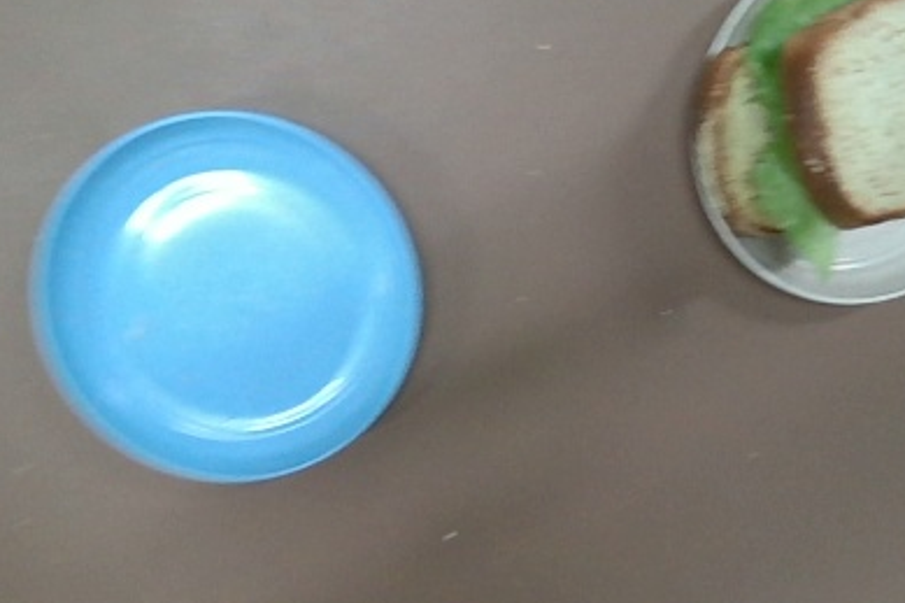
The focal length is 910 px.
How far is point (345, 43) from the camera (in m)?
0.476
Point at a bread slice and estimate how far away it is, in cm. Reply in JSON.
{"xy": [894, 108], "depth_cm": 42.8}
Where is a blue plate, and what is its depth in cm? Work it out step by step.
Position in the image: (226, 282)
Endpoints: (31, 296), (422, 296)
Size in pixels = 422 - 31 = 391 px
Real size: about 20.3 cm
Depth = focal length * real size / size in pixels = 910 * 20.3 / 391 = 47.2 cm
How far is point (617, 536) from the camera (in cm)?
55.6
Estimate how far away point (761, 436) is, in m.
0.551
